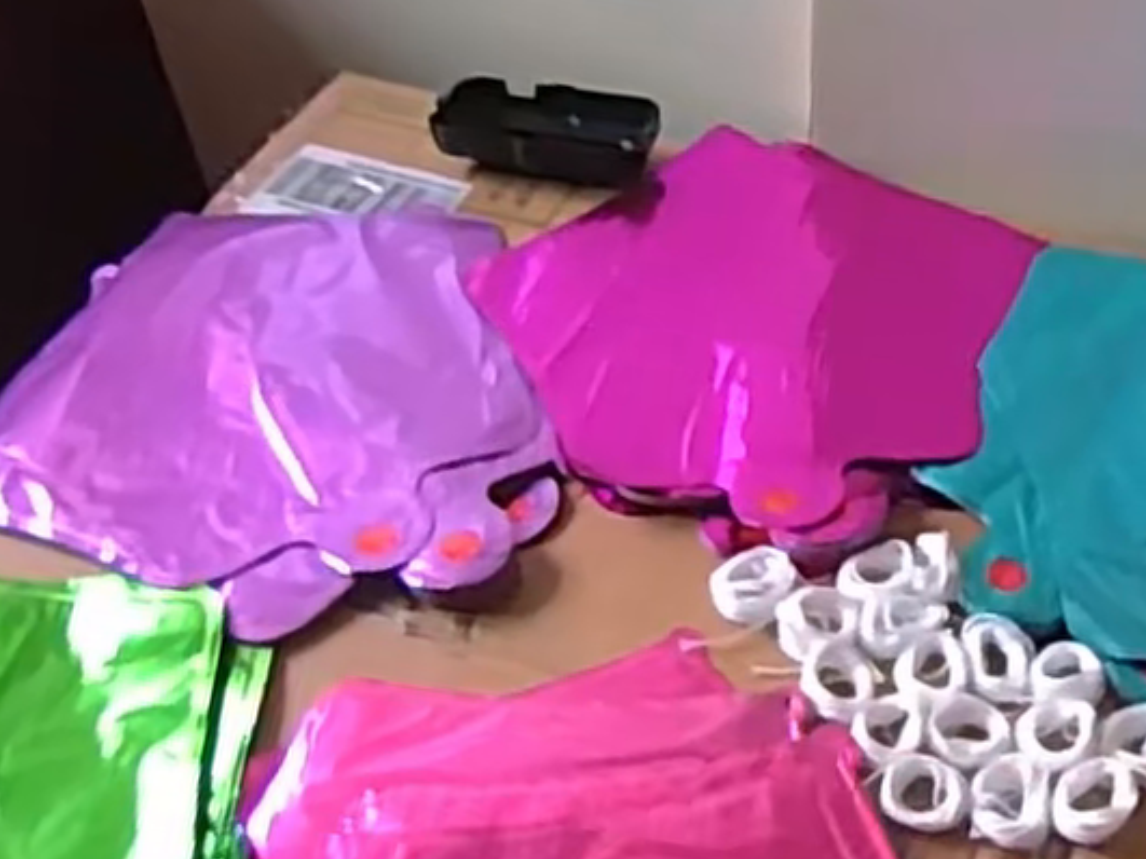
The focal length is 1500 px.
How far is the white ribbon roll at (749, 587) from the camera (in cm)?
55.5
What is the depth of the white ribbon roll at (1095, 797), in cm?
48.7
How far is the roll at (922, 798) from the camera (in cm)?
48.9
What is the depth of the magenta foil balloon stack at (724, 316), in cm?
65.7
